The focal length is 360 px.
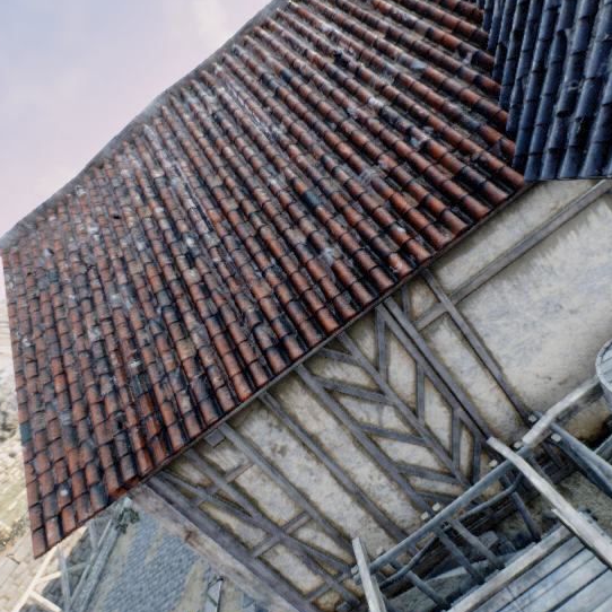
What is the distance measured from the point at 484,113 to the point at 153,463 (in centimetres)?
424

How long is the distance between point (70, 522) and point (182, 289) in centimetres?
231

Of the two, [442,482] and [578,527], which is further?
[442,482]

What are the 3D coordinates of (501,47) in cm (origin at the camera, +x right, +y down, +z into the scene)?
(171, -226, 301)

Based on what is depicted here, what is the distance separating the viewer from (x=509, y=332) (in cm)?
334

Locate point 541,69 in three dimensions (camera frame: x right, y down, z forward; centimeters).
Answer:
(174, -176, 257)

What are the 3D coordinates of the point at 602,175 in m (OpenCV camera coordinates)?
(1.79, -0.80, 2.14)

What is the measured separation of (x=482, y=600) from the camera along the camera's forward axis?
3.48m

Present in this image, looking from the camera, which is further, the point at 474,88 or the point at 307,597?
the point at 307,597

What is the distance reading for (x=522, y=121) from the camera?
2.72 meters

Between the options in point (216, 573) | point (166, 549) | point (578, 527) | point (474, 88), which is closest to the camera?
point (578, 527)

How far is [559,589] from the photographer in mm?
3210

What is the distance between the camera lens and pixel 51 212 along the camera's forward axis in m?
5.18

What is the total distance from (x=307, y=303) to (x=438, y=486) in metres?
2.40

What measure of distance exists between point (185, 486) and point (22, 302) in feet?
11.0

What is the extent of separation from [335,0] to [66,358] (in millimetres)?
5337

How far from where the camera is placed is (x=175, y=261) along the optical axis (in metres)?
3.93

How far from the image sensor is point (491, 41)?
3.15 meters

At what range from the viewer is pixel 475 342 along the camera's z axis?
10.8 feet

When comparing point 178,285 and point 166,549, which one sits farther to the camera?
point 166,549

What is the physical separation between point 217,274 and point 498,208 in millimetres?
2639

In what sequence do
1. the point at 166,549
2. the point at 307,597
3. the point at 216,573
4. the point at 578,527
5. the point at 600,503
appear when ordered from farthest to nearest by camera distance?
the point at 166,549 → the point at 216,573 → the point at 307,597 → the point at 600,503 → the point at 578,527

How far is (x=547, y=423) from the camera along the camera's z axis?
328 cm
